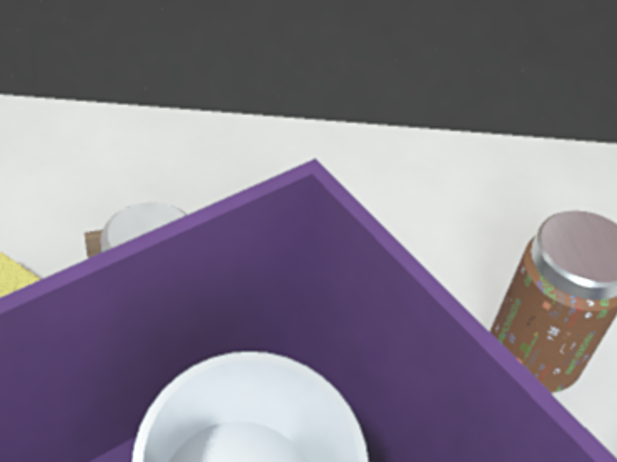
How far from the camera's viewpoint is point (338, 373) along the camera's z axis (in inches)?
21.19

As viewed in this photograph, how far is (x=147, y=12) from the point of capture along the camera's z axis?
87.03 inches

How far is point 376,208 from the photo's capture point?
0.70 metres

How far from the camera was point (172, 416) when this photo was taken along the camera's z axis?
337 millimetres

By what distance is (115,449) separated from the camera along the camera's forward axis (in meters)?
0.53

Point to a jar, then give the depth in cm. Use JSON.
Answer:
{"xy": [566, 294], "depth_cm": 52.7}

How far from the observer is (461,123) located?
80.36 inches

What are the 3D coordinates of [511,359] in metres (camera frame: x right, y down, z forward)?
(0.089, 0.057, 0.404)

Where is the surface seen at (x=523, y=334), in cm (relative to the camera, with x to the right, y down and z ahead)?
(13.2, 6.4, 56.3)

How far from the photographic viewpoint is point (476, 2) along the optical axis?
7.782 ft

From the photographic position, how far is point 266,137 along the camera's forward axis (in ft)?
2.42

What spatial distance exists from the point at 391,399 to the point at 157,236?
16.2 cm
